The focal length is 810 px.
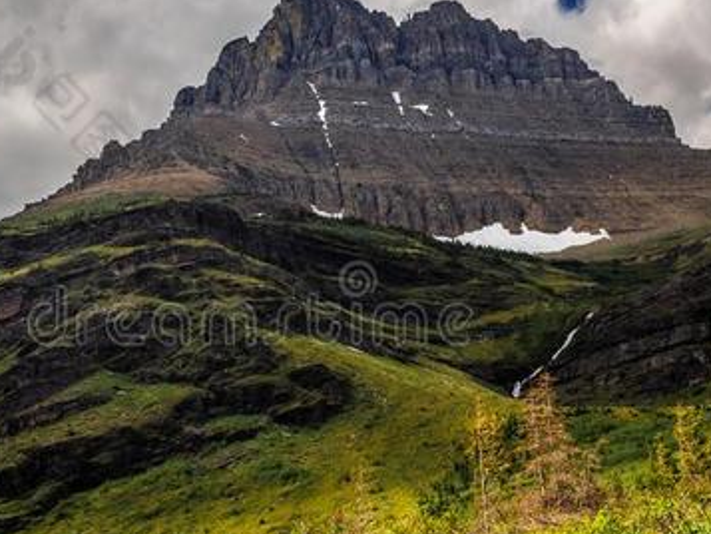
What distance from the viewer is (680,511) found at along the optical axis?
79.1ft

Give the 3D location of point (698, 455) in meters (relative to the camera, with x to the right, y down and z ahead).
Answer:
(30.09, 16.78, 75.54)

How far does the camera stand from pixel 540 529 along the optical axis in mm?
34429

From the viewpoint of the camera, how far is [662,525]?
2281cm

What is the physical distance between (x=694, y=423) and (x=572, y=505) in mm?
23069

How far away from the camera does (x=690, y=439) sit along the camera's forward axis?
78522 millimetres

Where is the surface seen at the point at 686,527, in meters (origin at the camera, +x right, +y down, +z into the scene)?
(7.28, 5.80, 18.84)

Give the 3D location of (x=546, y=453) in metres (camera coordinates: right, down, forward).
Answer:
(17.97, 17.78, 79.36)

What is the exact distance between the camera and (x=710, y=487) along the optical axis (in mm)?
37286

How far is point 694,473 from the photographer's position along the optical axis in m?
70.3

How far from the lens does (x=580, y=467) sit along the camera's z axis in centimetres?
7827

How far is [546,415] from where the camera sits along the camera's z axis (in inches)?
3147

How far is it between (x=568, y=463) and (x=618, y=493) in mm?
18970

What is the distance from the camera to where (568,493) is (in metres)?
70.8

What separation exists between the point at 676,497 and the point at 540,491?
1755 inches
